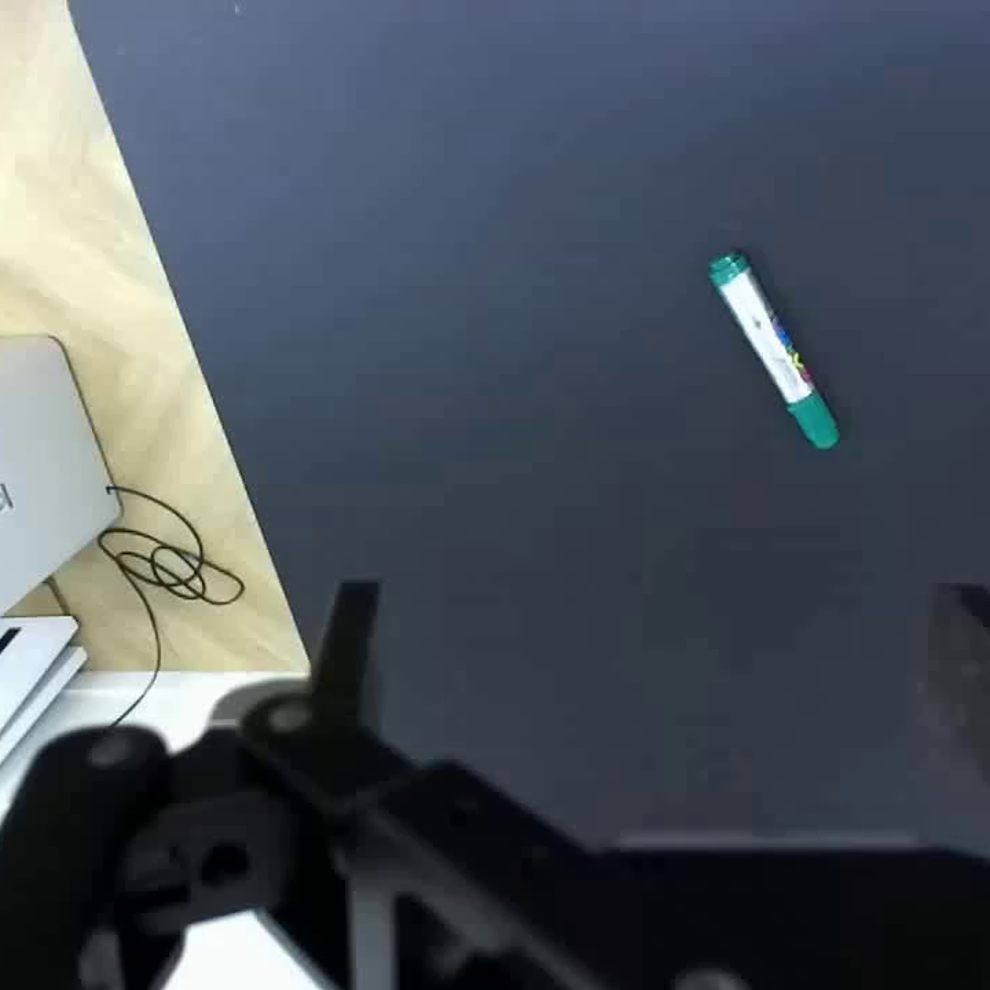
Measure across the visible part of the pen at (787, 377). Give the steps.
Physical size: about 12.1 cm
Endpoints: (722, 256), (826, 449)
Size in pixels = sqrt((826 - 722)^2 + (449 - 256)^2) = 219 px
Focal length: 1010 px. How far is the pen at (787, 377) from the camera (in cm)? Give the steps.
Distance from the camera = focal length * physical size / size in pixels = 1010 * 12.1 / 219 = 55.8 cm
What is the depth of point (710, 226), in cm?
52.4
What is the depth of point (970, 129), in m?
0.471
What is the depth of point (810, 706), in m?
0.641
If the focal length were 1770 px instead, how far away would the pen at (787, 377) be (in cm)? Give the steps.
Distance from the camera = focal length * physical size / size in pixels = 1770 * 12.1 / 219 = 97.8 cm
